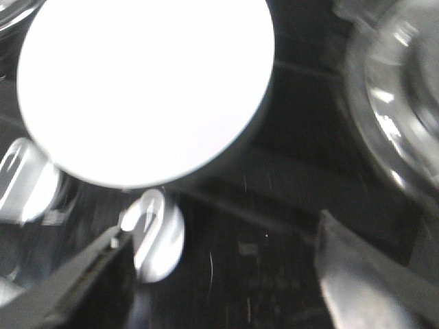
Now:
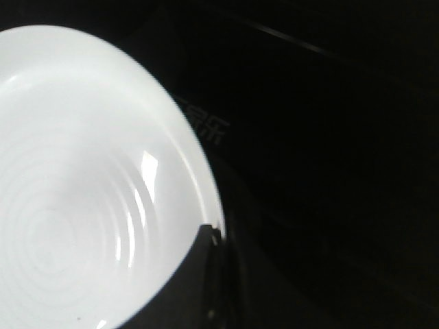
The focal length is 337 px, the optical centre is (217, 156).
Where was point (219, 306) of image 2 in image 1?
on the gripper
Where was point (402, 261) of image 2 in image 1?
[313, 216]
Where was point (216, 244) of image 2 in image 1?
on the gripper
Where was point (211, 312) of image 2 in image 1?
on the gripper
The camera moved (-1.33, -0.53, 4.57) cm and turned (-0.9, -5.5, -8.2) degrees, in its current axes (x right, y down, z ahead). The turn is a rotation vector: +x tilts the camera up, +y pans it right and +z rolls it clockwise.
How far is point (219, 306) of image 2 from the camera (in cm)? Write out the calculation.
Match in image 1: it moves with the camera, so can't triangulate
Depth ≈ 8.7 cm
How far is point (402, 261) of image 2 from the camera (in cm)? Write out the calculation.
Match in image 1: (313, 216)
Lens distortion: small
Without the rotation = (313, 216) rotated by (0.9, 5.5, 8.2) degrees = (339, 228)
Parallax in x = 339 - 402 = -63 px
Pixels from centre = 339 - 217 = 122 px
Depth = (focal length × move right - pixels from centre × move ahead) / parallax = (337 × (-1.33) - 122 × 4.57) / (-63) = (-448.21 - 557.54) / (-63) = -1005.75 / (-63) = 16.0 cm
